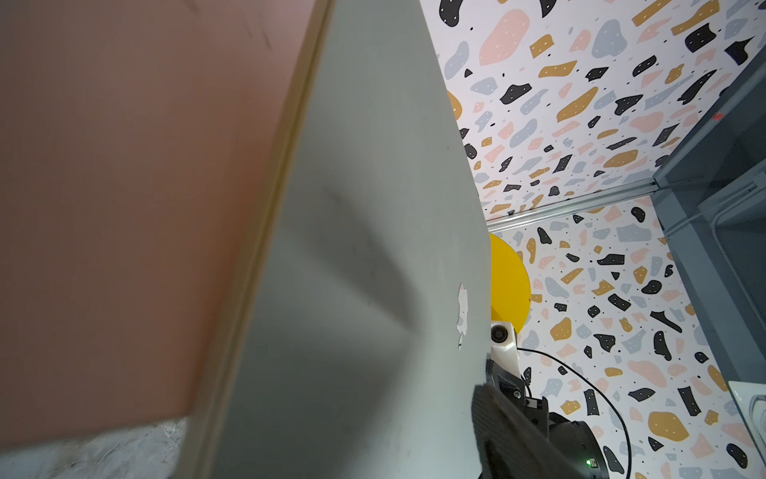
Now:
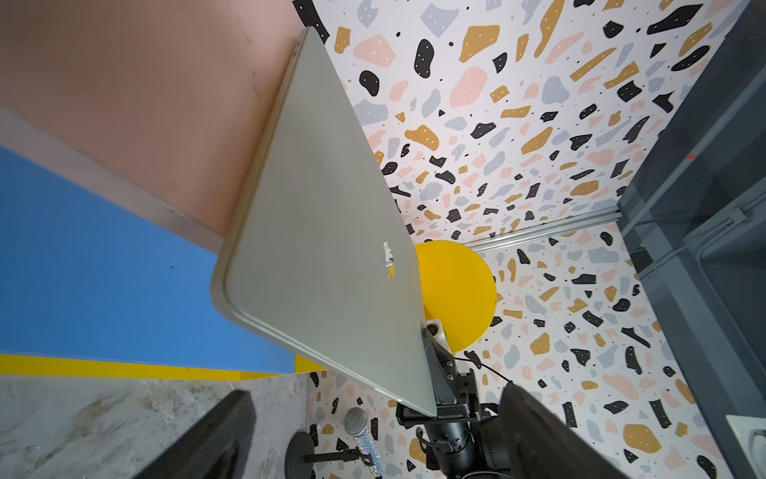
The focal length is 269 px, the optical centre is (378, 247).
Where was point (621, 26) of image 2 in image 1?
out of view
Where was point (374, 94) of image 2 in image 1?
hidden
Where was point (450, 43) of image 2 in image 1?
out of view
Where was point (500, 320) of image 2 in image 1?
hidden
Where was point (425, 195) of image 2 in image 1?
hidden
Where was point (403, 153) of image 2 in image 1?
hidden
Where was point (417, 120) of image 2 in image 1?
hidden
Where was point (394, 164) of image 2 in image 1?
hidden
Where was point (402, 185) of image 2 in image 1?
hidden
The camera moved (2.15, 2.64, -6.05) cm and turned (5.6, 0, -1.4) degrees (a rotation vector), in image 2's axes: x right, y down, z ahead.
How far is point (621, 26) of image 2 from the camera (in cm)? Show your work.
Match in image 1: out of view, so can't triangulate
Depth by eye ≈ 36.2 cm
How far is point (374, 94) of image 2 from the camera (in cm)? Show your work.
Match in image 1: hidden, so can't triangulate
Depth by eye ≈ 40.2 cm
